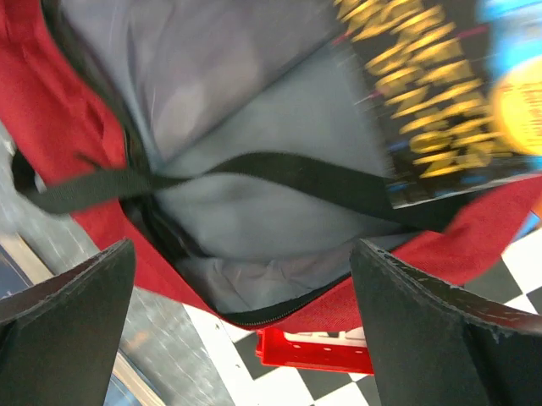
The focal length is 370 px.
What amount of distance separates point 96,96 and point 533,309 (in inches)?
13.96

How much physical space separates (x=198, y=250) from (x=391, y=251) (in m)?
0.132

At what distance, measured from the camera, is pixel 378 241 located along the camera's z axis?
0.246 meters

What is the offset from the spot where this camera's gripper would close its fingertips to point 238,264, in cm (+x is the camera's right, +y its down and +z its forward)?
(-1.1, 2.3, 10.2)

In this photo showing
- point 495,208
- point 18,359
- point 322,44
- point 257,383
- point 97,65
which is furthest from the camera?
point 257,383

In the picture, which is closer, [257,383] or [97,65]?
[97,65]

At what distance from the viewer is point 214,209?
0.922 ft

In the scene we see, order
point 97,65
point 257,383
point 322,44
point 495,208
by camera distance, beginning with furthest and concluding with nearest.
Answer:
1. point 257,383
2. point 322,44
3. point 97,65
4. point 495,208

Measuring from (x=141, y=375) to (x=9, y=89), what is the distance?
0.265 meters

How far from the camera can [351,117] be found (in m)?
0.260

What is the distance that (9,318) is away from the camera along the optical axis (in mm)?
70

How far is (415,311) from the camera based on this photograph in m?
0.094

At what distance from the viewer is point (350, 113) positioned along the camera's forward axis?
0.261 meters

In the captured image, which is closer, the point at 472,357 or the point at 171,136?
the point at 472,357

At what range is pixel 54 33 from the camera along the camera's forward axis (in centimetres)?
22.9

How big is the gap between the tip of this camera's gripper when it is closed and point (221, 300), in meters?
0.103

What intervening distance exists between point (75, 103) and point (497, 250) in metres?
0.322

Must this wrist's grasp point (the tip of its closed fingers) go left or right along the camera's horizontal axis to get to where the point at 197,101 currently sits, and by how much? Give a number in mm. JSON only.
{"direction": "left", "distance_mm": 39}

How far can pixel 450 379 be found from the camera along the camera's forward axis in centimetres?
7.9

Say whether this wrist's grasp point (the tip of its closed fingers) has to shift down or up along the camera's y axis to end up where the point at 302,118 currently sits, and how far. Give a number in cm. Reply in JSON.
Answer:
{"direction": "up", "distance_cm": 7.9}

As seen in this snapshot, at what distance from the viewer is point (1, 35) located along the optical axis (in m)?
0.284

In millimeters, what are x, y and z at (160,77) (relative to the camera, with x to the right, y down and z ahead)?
(-73, -83, 236)

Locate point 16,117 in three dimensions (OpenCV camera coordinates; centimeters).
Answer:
(-20.9, -7.0, 28.5)

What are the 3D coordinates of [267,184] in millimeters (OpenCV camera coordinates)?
(-3, -13, 272)

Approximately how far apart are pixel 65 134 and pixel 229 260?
172mm

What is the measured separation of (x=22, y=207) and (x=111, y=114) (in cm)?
16.1
